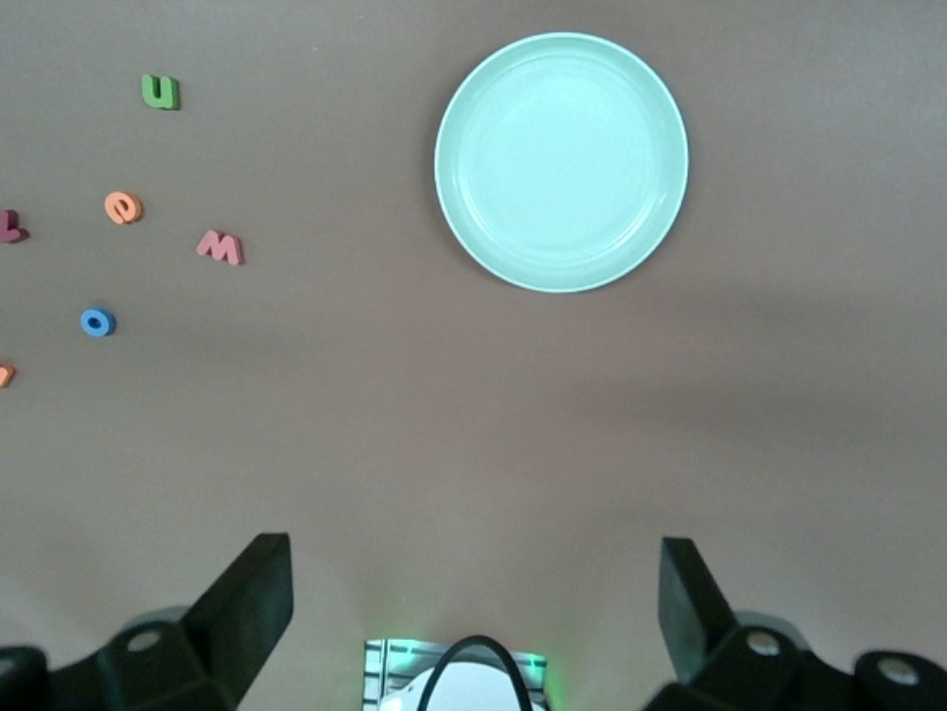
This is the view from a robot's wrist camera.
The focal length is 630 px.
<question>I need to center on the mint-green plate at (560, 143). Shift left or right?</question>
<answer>right</answer>
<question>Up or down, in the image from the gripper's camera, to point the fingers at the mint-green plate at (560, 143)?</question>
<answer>up</answer>
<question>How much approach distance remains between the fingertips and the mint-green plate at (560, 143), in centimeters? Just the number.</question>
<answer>36.2</answer>
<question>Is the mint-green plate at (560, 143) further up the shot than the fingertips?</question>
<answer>yes</answer>
